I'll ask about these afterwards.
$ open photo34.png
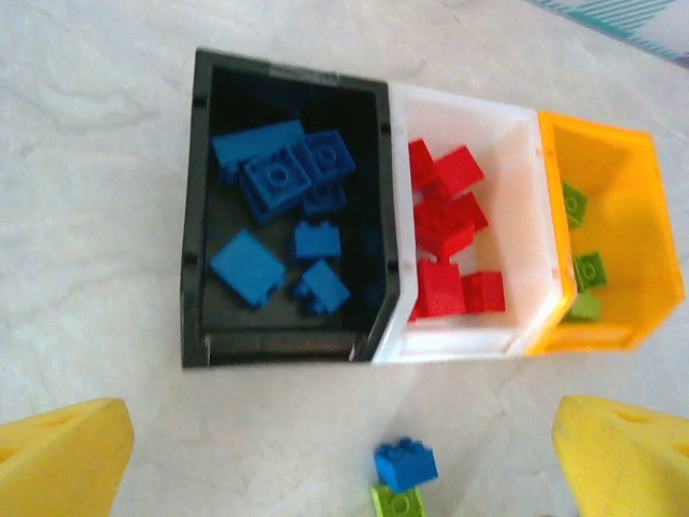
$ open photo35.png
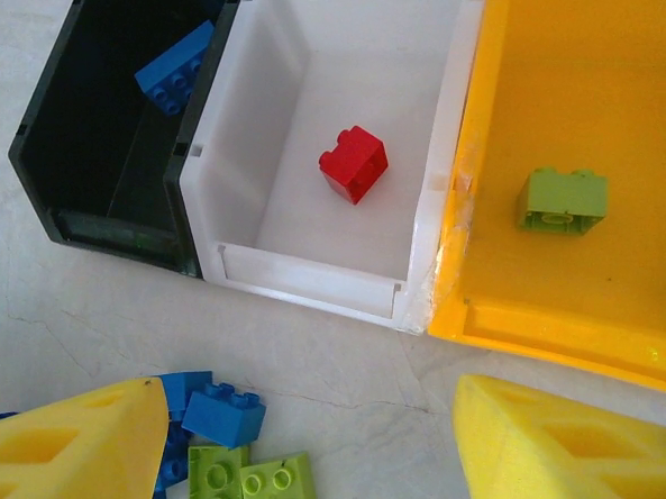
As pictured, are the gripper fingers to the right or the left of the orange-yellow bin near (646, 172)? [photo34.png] left
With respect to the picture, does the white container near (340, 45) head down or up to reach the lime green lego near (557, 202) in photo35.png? down
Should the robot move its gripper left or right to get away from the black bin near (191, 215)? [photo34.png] right
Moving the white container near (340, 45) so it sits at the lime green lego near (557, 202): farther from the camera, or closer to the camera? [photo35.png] closer
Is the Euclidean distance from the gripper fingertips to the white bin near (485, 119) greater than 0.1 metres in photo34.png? Yep.
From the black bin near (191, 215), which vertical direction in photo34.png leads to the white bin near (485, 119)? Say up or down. up
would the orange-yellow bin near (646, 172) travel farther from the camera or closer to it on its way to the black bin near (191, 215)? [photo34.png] closer
